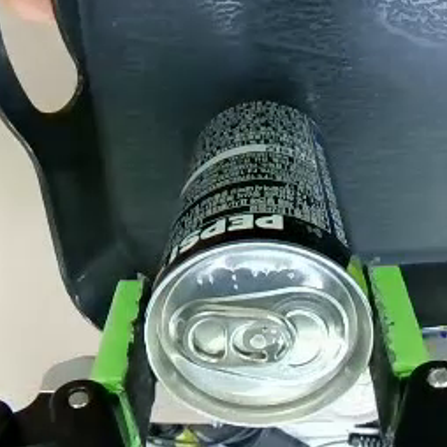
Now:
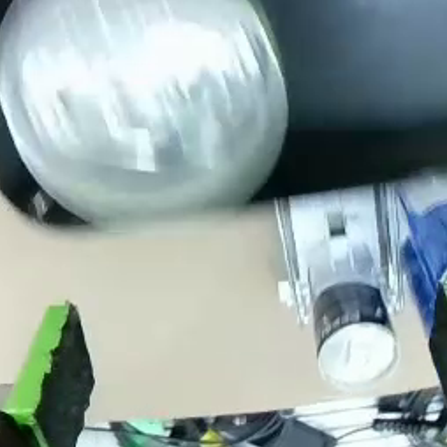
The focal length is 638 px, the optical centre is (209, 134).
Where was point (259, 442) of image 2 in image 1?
[234, 446]
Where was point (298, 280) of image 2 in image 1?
hidden
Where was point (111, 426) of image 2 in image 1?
hidden
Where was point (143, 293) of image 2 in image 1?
hidden
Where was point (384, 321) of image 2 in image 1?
hidden
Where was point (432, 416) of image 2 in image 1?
hidden
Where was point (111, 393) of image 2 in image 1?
hidden
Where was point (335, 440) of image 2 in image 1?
out of view
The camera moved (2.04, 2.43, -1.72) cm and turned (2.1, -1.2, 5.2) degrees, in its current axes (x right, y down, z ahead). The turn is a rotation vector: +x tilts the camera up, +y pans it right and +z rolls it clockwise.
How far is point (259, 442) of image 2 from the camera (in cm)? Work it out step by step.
In image 1: (234, 446)
Lens distortion: too large to triangulate
Estimated depth ≈ 74.0 cm
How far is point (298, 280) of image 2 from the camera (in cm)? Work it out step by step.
In image 1: hidden, so can't triangulate
Estimated depth ≈ 50.0 cm
